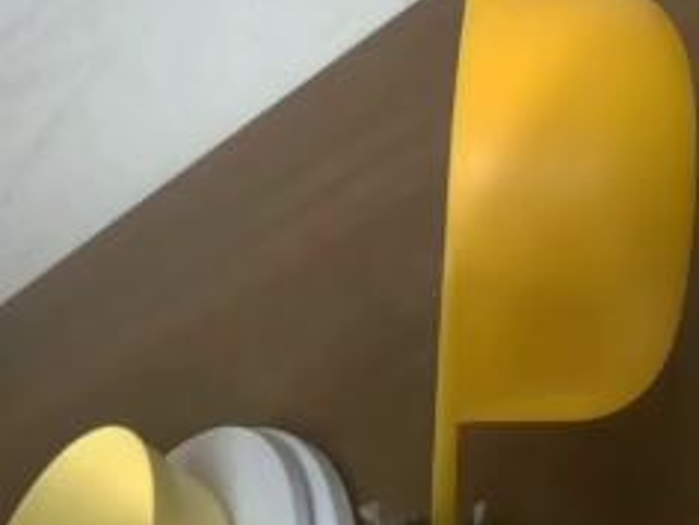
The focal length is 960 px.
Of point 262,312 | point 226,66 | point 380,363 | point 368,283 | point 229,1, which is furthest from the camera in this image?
point 226,66

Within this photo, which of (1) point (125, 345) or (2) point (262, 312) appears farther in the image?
(1) point (125, 345)

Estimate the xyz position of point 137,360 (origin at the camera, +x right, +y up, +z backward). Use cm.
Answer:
(-12.5, -5.8, -60.2)

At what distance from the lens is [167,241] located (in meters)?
0.653

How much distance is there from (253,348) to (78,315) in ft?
0.764

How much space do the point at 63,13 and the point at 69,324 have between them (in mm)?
226

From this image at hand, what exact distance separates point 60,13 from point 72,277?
22.3 centimetres

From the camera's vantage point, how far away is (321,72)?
0.606 meters

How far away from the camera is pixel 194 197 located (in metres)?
0.655

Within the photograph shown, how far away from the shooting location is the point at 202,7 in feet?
1.896

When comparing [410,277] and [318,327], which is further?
[318,327]

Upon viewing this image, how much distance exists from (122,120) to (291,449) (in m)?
0.329

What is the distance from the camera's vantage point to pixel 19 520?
0.414 metres

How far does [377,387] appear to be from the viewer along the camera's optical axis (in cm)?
42.3

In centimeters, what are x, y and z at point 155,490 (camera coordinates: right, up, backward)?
(-6.6, -7.8, -34.8)

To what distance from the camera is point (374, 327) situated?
44.4 centimetres

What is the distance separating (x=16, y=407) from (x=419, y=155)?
1.236ft

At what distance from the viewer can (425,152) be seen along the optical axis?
481 millimetres

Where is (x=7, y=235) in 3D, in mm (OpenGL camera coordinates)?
(-254, 22, -758)

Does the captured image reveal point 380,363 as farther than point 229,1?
No

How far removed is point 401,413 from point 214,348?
168 mm

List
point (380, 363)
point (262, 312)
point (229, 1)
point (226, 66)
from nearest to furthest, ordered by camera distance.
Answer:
point (380, 363), point (262, 312), point (229, 1), point (226, 66)

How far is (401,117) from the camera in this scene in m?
0.513
